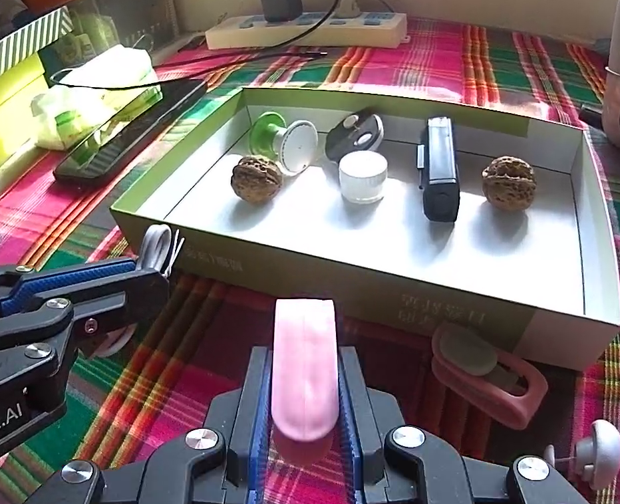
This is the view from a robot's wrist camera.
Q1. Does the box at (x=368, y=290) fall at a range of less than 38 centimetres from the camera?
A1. Yes

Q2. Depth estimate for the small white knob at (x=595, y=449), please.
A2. 10.0 centimetres

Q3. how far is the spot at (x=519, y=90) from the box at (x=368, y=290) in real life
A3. 28.3 centimetres

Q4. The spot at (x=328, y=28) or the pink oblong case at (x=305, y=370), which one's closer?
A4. The pink oblong case at (x=305, y=370)

